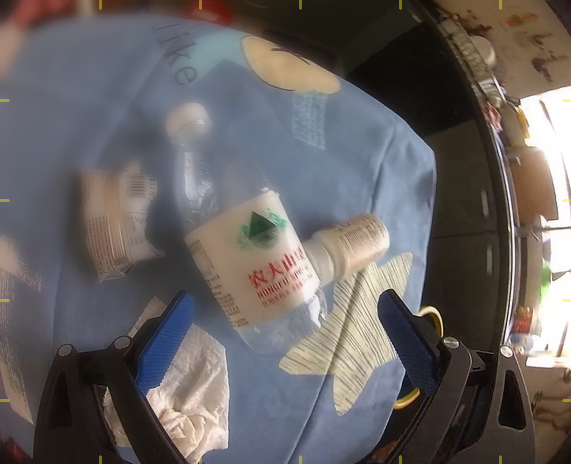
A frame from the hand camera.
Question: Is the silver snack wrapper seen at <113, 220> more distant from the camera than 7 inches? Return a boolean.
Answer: false

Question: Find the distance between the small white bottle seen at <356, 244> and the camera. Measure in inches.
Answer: 7.0

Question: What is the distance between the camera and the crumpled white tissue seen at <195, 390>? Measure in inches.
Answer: 5.7

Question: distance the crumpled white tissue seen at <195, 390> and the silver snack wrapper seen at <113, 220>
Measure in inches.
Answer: 5.5

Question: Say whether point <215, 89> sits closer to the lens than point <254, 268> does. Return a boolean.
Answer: false

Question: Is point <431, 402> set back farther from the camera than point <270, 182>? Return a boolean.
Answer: false

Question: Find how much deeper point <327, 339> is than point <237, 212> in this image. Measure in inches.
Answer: 3.5

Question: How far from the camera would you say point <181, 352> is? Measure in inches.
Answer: 5.8

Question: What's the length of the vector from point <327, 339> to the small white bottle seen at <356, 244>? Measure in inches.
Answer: 4.1

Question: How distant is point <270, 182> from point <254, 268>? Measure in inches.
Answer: 3.8

